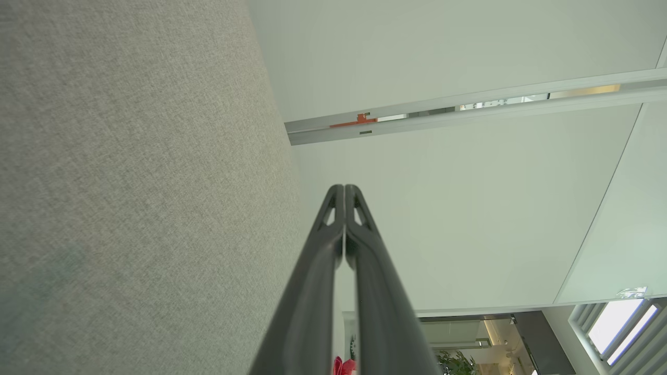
Can you tell how far the spot at pixel <82, 20> is from the camera? (in metres)
0.130
Give me the depth of the spot at pixel <263, 133>. (in metres)
0.329
what depth is the spot at pixel <151, 91> at
(in metres)
0.169
Q: distance between the spot at pixel <451, 198> and the spot at pixel <293, 183>? (in metres)
0.626
What's the z-distance of the spot at pixel <533, 217> from the camera? (in metres)
0.844
Tell me whether the spot at pixel <293, 183> is closer to the camera than the spot at pixel <549, 194>.
Yes.
